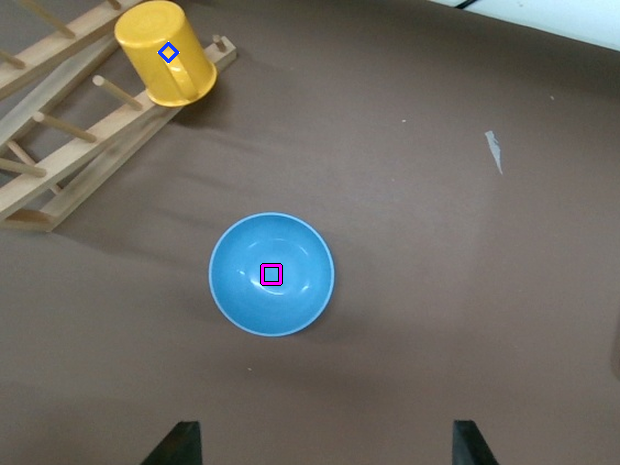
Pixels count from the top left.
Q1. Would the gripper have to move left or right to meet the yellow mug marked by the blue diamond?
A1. left

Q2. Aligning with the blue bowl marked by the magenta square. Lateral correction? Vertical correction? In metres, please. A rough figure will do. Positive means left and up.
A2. 0.09, 0.03

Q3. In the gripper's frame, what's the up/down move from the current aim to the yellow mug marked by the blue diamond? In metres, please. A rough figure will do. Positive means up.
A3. 0.24

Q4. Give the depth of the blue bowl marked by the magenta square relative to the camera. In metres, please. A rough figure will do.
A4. 0.50

